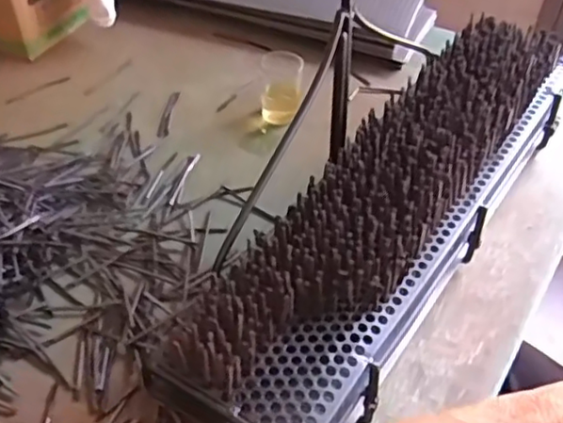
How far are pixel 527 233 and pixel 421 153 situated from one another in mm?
178

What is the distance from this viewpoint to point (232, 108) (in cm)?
85.7

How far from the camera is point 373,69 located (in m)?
0.923

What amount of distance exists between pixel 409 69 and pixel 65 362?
624 mm

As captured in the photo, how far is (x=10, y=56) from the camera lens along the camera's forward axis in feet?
3.040

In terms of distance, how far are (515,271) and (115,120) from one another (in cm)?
53.2

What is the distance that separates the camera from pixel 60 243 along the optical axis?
63.7 cm

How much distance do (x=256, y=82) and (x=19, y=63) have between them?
363mm

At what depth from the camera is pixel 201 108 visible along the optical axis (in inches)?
33.65

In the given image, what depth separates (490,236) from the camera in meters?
0.696

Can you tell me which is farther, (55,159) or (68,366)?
(55,159)

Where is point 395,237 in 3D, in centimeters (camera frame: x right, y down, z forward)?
(9.4, 2.2, 52.6)

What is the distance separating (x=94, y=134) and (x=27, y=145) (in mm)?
84

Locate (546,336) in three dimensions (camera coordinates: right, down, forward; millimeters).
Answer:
(563, 267, 1360)

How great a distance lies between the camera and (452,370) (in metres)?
0.570

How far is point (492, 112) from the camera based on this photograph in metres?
0.654

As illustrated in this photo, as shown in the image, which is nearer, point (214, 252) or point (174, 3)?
point (214, 252)

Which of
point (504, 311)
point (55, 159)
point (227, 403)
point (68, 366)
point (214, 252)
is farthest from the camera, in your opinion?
point (55, 159)

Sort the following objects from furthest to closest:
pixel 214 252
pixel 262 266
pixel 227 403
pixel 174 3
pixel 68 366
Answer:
pixel 174 3, pixel 214 252, pixel 68 366, pixel 262 266, pixel 227 403

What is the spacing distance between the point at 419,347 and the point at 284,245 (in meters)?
0.170

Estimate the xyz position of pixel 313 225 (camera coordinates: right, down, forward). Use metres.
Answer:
(0.027, 0.012, 0.532)

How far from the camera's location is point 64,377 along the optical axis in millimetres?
552

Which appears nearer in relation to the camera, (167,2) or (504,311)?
(504,311)
